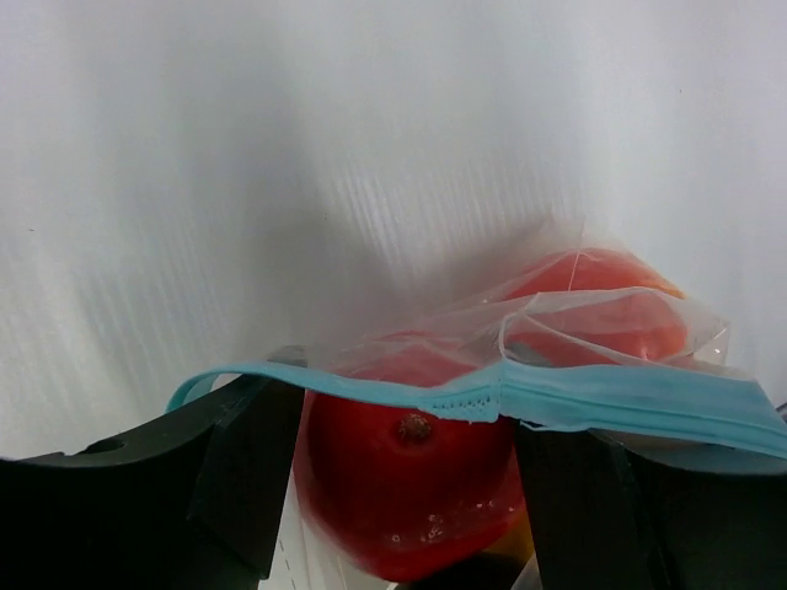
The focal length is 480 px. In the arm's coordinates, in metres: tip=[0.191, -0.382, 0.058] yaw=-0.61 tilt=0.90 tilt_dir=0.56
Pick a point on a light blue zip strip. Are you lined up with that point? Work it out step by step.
Light blue zip strip: at (641, 400)
Spot straight below the gripper: (366, 342)
Gap right in the picture ~ 0.014 m
Gap up in the picture ~ 0.004 m
Picture right, in the arm's axes = (cos(yaw), sin(yaw)) = (cos(-0.61), sin(-0.61)) = (0.820, -0.573)
Picture up, in the arm's axes = (-sin(yaw), cos(yaw)) = (0.573, 0.820)
Move = gap right * picture right + gap up * picture up = 0.014 * (0.820, -0.573) + 0.004 * (0.573, 0.820) = (0.014, -0.005) m
Goal = tip + move = (0.191, -0.382) + (0.014, -0.005) = (0.205, -0.387) m
Length of the move = sqrt(0.014**2 + (-0.005)**2) = 0.015 m
Lined up (within 0.02 m)? 0.015 < 0.02, so yes
